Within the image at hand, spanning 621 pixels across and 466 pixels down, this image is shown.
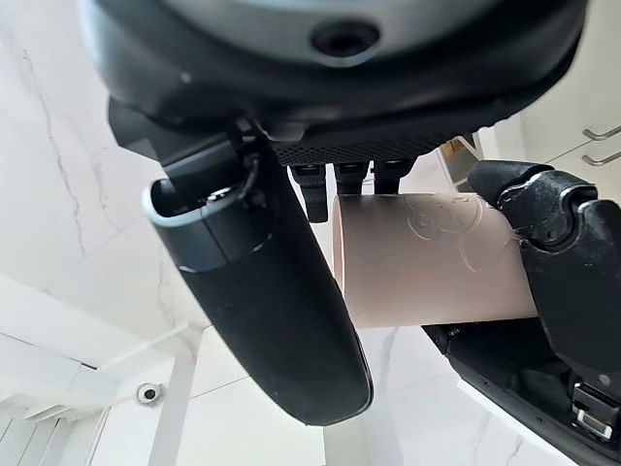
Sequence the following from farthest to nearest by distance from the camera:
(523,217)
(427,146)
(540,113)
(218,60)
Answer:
(540,113)
(523,217)
(427,146)
(218,60)

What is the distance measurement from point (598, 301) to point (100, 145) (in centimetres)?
110.0

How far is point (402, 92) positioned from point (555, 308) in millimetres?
94

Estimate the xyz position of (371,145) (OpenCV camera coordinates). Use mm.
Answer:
(14, -23, 69)

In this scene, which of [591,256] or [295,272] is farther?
[591,256]

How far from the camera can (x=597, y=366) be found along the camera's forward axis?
3.70 inches

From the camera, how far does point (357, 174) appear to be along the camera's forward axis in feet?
0.389

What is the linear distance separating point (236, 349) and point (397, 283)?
6.3 cm

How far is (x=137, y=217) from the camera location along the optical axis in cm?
102.6

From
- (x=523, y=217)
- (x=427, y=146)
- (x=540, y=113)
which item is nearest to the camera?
(x=427, y=146)

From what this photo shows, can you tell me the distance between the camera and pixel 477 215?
11.1 cm

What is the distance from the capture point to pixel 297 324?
0.067 m

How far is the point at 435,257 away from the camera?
106mm

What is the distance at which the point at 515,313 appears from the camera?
0.117m

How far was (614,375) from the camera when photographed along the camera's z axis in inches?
3.64

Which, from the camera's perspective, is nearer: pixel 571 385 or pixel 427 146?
pixel 427 146

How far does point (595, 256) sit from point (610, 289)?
1.0cm

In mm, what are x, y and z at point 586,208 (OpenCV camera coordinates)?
(84, -10, 88)

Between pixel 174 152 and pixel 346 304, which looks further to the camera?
pixel 346 304

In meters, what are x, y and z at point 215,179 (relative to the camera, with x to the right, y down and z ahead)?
(-0.018, -0.012, 0.057)

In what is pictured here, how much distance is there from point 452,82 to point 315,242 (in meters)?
0.041

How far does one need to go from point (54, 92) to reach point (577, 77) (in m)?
1.156

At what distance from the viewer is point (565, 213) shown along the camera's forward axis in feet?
0.302
